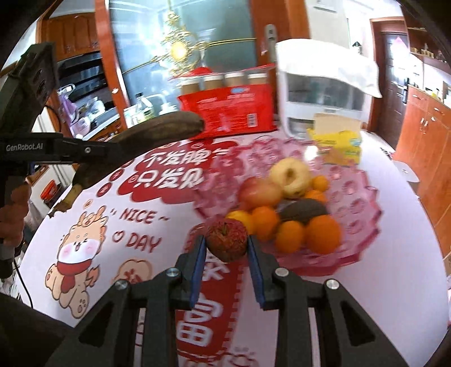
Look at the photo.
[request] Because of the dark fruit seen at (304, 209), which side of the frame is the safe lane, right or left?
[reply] left
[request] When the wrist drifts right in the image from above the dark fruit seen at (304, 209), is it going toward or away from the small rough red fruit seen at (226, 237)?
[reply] away from
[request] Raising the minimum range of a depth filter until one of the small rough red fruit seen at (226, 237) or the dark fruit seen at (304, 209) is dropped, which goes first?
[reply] the small rough red fruit
